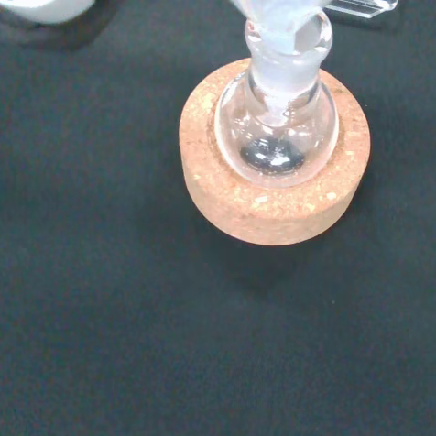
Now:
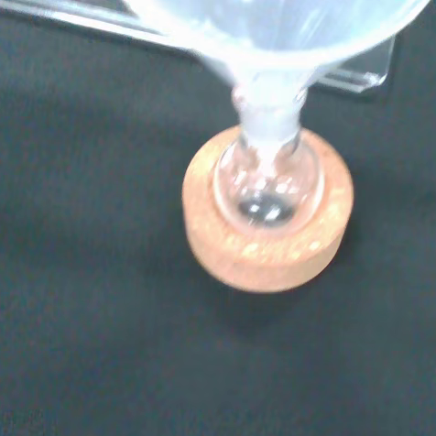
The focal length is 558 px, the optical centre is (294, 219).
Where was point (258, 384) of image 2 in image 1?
[273, 345]
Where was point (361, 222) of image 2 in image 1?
[376, 166]
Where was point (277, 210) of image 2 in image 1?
[287, 157]
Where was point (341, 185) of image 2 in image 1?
[357, 127]
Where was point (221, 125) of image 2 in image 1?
[217, 60]
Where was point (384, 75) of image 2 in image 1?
[395, 0]
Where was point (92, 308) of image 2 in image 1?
[87, 269]
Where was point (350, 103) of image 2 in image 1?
[359, 32]
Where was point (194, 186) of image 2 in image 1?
[192, 130]
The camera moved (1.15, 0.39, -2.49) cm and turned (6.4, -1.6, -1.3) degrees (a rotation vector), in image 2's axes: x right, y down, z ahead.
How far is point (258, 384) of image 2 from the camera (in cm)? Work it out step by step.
In image 1: (273, 345)
Lens distortion: small
Without the rotation = (273, 345) rotated by (-6.4, 1.6, 1.3) degrees = (285, 412)
Parallax in y = 412 - 384 = 28 px
Pixels from centre = 412 - 219 = 193 px
Depth = (focal length * move down - pixels from centre * move ahead) / parallax = (558 * 0.39 - 193 * (-2.49)) / 28 = (217.62 - (-480.57)) / 28 = 698.19 / 28 = 24.9 cm
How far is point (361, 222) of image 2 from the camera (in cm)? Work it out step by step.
In image 1: (376, 166)
Lens distortion: small
Without the rotation = (376, 166) rotated by (-6.4, 1.6, 1.3) degrees = (392, 230)
Parallax in x = 392 - 361 = 31 px
Pixels from centre = 392 - 294 = 98 px
Depth = (focal length * move right - pixels from centre * move ahead) / parallax = (558 * 1.15 - 98 * (-2.49)) / 31 = (641.7 - (-244.02)) / 31 = 885.72 / 31 = 28.6 cm
